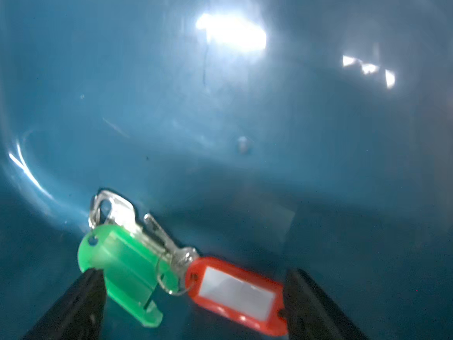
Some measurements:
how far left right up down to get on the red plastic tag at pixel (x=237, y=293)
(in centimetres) Right 1.7 cm, then down 1.3 cm.
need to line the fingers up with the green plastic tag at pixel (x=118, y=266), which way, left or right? Left.
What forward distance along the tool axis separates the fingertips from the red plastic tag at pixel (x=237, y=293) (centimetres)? ~0.7 cm.
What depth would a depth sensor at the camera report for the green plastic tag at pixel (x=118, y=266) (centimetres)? ~10.7 cm.
